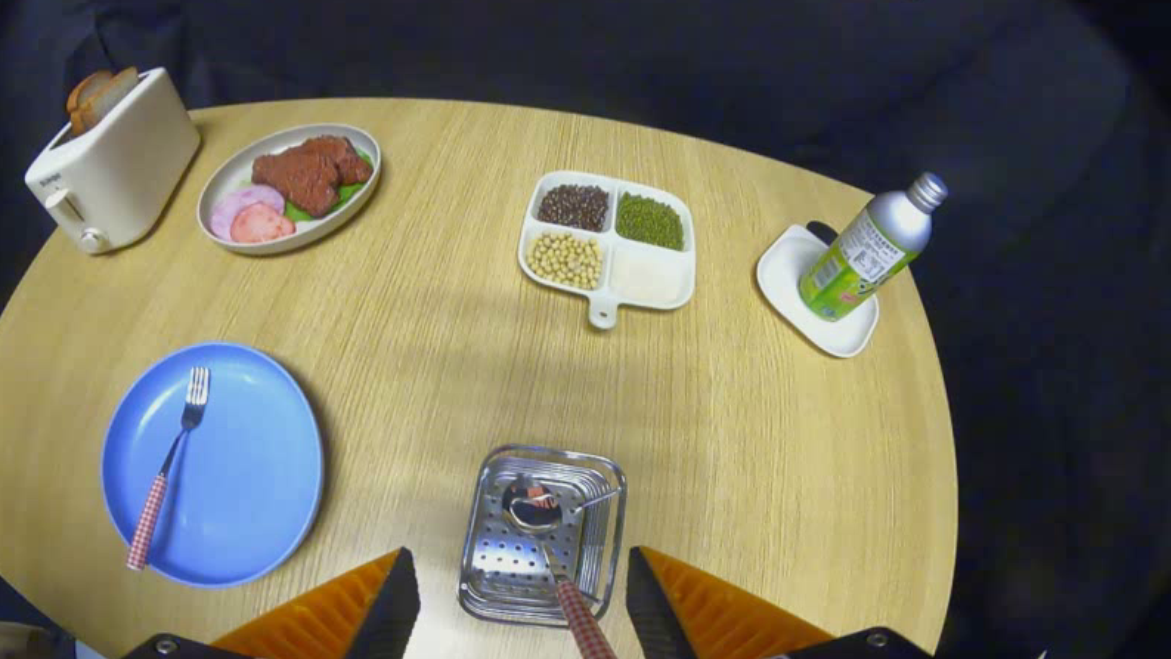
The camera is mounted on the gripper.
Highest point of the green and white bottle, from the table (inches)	6
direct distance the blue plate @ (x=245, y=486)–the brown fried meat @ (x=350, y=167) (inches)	13
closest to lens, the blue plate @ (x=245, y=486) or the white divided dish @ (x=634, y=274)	blue plate
